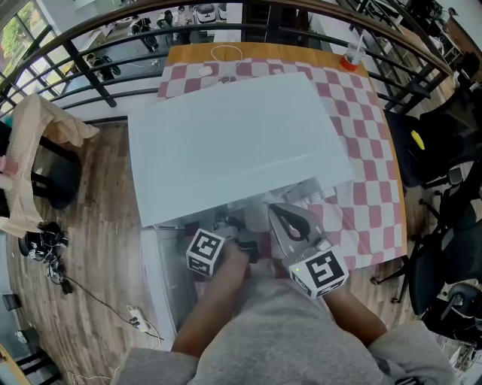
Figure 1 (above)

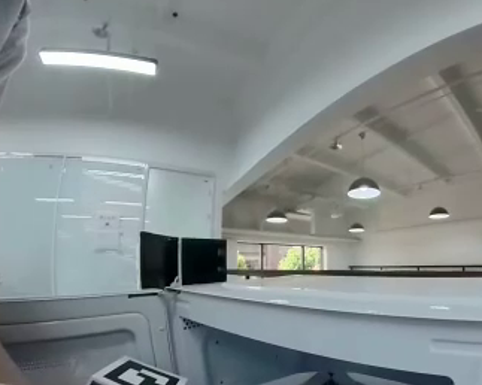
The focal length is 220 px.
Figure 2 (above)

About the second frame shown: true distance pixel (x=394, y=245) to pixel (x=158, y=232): 15.0 feet
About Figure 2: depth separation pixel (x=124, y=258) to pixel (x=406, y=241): 3.2 feet
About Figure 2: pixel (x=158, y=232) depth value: 10.4 feet
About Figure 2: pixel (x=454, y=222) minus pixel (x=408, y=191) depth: -3.3 feet
